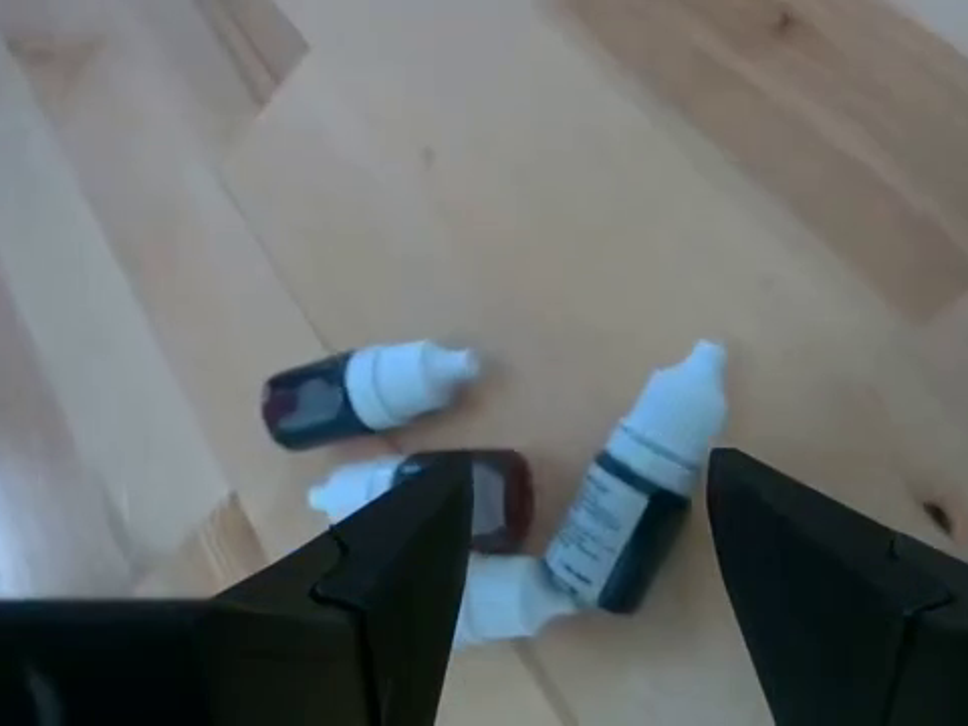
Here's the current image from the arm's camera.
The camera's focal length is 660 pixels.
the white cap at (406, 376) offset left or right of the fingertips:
3.6 centimetres left
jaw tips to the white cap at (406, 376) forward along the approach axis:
2.7 centimetres
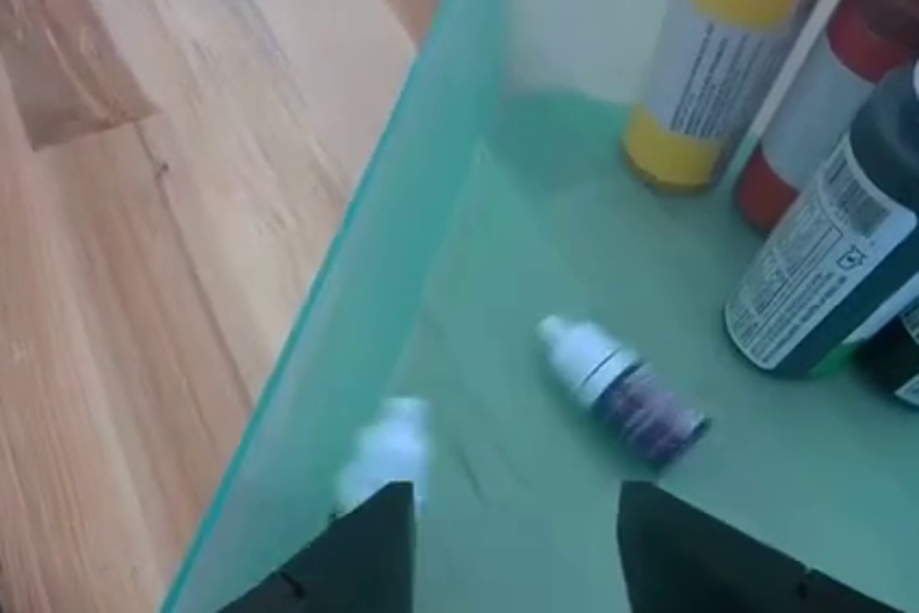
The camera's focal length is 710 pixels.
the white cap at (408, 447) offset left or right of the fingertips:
2.1 centimetres left
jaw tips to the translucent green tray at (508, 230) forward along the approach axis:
11.8 centimetres
